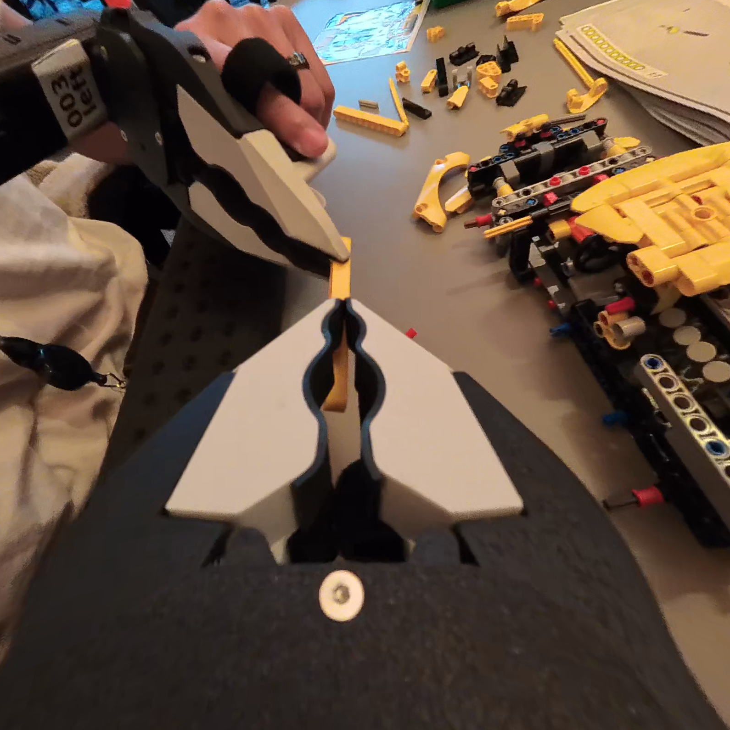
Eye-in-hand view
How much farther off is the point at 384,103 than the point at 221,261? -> 3.0 inches
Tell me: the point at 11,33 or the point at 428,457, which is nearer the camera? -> The point at 428,457
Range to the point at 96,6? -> 110.8 inches
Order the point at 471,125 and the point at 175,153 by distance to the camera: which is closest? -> The point at 175,153
